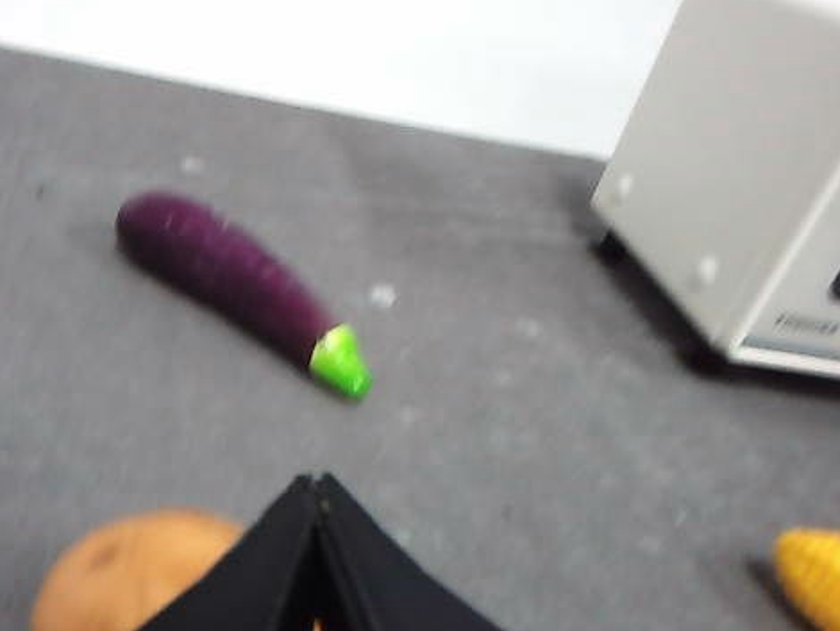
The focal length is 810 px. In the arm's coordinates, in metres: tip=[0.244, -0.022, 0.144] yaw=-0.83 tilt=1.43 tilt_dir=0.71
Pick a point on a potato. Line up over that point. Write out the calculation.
Potato: pixel (115, 587)
Spot straight below the gripper: below the image
Gap right in the image: about -0.034 m
Gap up in the image: about 0.057 m
Image right, in the arm's axes = (cos(yaw), sin(yaw)) = (cos(-0.83), sin(-0.83)) = (0.675, -0.738)
Image up, in the arm's axes = (-sin(yaw), cos(yaw)) = (0.738, 0.675)
Move = gap right * image right + gap up * image up = -0.034 * (0.675, -0.738) + 0.057 * (0.738, 0.675) = (0.019, 0.064) m
Goal = tip + move = (0.244, -0.022) + (0.019, 0.064) = (0.263, 0.042) m
Length of the move = sqrt(0.019^2 + 0.064^2) = 0.067 m
Lined up before moving (within 0.02 m)? 0.067 >= 0.02, so no
